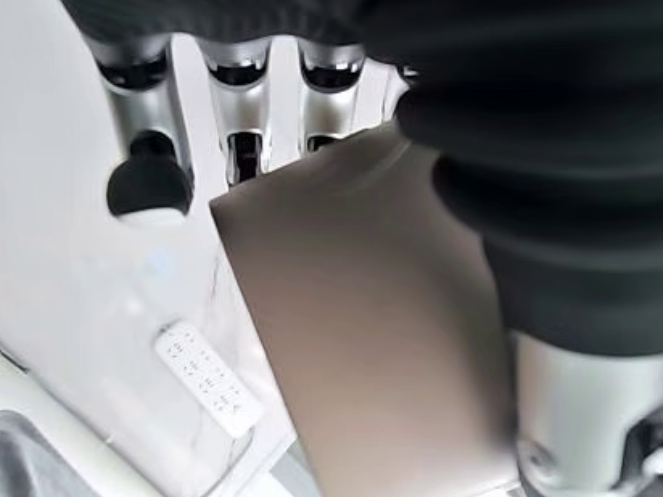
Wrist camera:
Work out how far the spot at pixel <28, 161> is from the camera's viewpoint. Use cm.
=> Approximately 71 cm.
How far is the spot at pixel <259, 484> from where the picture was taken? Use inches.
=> 33 in from the camera.
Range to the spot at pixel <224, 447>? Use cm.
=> Maybe 81 cm.
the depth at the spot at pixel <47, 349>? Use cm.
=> The spot at pixel <47, 349> sits about 71 cm away.
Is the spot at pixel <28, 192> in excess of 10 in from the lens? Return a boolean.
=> True
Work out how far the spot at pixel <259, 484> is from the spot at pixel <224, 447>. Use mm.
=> roughly 93 mm
